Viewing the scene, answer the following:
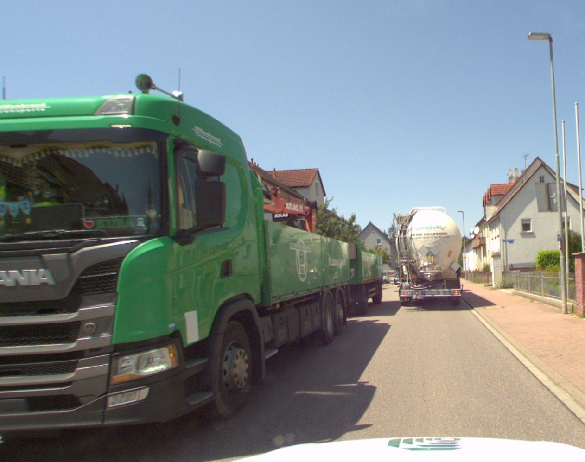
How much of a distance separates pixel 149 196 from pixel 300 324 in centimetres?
291

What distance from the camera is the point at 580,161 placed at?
544 inches

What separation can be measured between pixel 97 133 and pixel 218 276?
1713 millimetres

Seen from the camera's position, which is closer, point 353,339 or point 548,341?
point 548,341

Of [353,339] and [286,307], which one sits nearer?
[286,307]

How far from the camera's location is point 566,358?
6022 millimetres

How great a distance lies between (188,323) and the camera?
450 centimetres

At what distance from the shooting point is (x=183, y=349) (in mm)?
4607

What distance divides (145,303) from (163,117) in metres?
1.66

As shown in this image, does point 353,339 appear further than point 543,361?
Yes

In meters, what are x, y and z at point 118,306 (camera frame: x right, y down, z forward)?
(-1.48, 0.69, 4.59)

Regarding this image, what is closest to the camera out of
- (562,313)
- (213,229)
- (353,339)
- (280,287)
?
(213,229)

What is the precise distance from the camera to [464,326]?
1061cm

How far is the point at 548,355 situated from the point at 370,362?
2933 mm

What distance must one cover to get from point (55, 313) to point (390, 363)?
14.6 feet

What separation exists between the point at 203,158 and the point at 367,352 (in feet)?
15.6

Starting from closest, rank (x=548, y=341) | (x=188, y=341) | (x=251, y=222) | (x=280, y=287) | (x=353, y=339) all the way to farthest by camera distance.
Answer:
1. (x=188, y=341)
2. (x=251, y=222)
3. (x=280, y=287)
4. (x=548, y=341)
5. (x=353, y=339)

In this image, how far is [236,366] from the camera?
5.03 m

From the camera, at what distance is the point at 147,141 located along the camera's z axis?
476 cm

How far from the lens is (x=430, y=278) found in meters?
15.4

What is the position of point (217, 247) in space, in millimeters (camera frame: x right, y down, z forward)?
(-703, 184, 4961)

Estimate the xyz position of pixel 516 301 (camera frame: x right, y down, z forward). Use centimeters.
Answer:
(872, 271, 1601)

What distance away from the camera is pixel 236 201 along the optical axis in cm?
489
